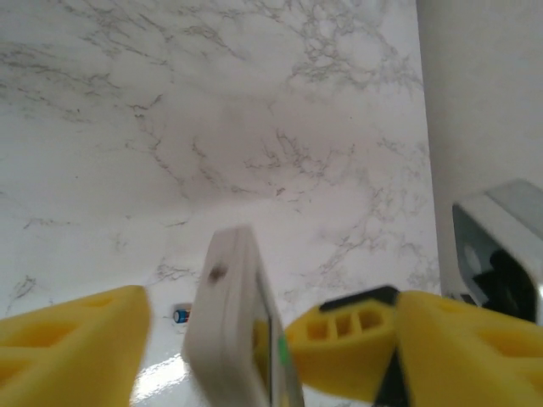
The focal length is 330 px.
does the point at (395,220) sit closer to the lens than the point at (267,259) does
no
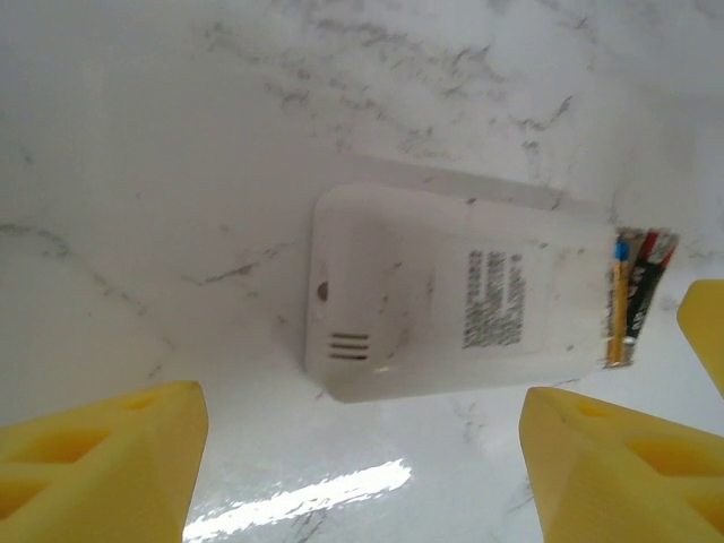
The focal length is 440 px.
does the point at (475,74) sit closer to the lens than the point at (556,402) does
no
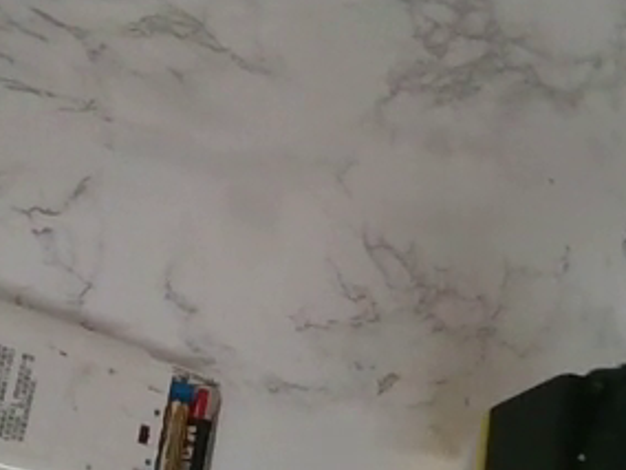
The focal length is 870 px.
does the point at (360,325) sit closer to the lens than the point at (455,199) does
yes
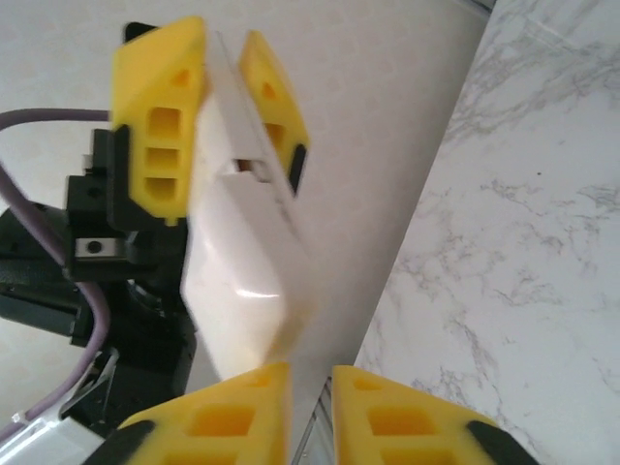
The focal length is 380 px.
does the point at (283,295) sit closer to the lens than the point at (452,291) does
yes
